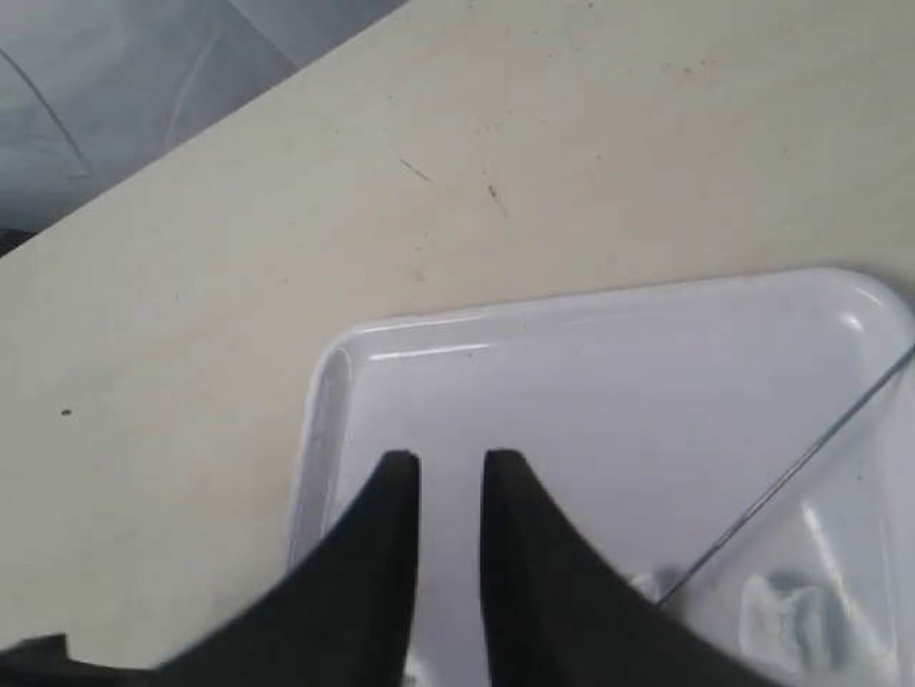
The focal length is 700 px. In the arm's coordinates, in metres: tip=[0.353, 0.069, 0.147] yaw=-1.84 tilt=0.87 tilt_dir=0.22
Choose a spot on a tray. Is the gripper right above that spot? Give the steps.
Tray: pixel (655, 404)
Where the gripper would land: (665, 557)
Offset right in the picture: about 0.001 m
Offset up in the picture: about 0.059 m
Picture right, in the arm's axes = (cos(yaw), sin(yaw)) = (cos(-1.84), sin(-1.84)) = (-0.266, -0.964)
Picture up, in the arm's axes = (-sin(yaw), cos(yaw)) = (0.964, -0.266)
Move = offset right * picture right + offset up * picture up = 0.001 * (-0.266, -0.964) + 0.059 * (0.964, -0.266) = (0.057, -0.017) m
New position = tip + move = (0.353, 0.069) + (0.057, -0.017) = (0.410, 0.052) m
Distance to move = sqrt(0.057^2 + (-0.017)^2) = 0.059 m
Lined up (within 0.02 m)? 0.059 >= 0.02, so no
